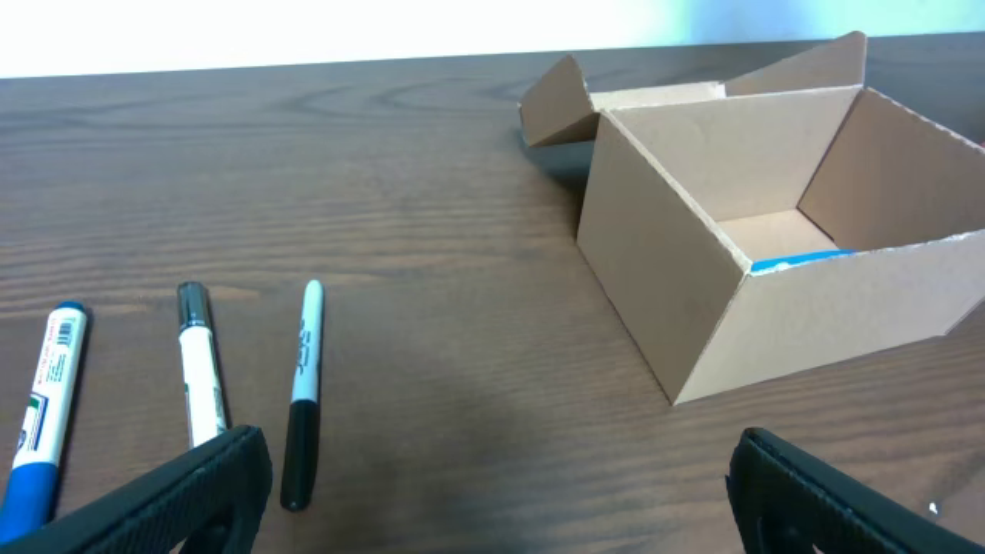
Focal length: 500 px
Query: Is 20 cm more than the distance from the fingertips to the box at (794, 176)?
a: No b: Yes
Result: a: No
Query: What would it take, sideways and vertically, for the arm to point at the blue-capped marker at (36, 513)?
a: 18.6 cm to the left; 10.2 cm down b: 18.6 cm to the right; 10.2 cm down c: 18.6 cm to the left; 10.2 cm up d: 18.6 cm to the right; 10.2 cm up
Result: a: 18.6 cm to the left; 10.2 cm down
Query: How far forward is the blue-capped marker at (36, 513), measured from the fingertips along where the gripper points?
a: 6.7 cm b: 3.4 cm c: 4.8 cm d: 9.5 cm
Result: a: 6.7 cm
